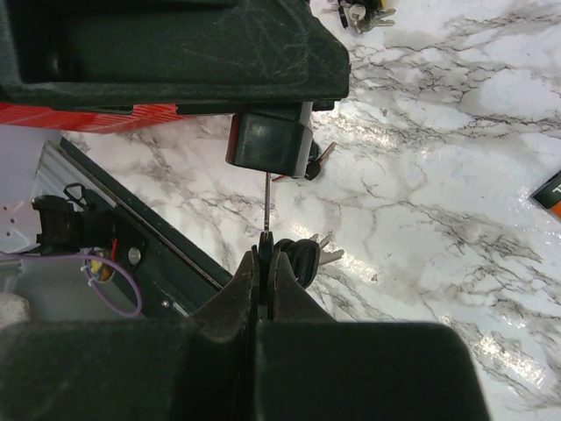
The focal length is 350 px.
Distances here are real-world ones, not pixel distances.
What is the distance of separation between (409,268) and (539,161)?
155mm

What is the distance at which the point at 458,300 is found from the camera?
342 millimetres

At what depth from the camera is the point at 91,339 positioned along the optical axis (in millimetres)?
33

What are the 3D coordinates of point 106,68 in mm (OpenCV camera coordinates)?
(-46, -37, 88)

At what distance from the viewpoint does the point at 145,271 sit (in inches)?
22.62

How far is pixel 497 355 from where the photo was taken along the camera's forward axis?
12.79 inches

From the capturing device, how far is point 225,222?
49.1 centimetres

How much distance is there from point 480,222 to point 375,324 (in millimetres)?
351

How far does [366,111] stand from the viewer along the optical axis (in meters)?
0.390

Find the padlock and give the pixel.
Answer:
[267,145]

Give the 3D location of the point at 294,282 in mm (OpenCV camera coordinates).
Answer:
(3, 21, 104)

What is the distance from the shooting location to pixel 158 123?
54.3 centimetres

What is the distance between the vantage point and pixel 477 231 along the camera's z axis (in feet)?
1.098

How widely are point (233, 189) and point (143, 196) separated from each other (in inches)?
7.56

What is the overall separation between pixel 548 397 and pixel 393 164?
0.845 ft

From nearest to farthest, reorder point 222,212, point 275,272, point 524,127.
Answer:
1. point 275,272
2. point 524,127
3. point 222,212

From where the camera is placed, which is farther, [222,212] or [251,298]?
[222,212]

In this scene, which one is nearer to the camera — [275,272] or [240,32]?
[240,32]
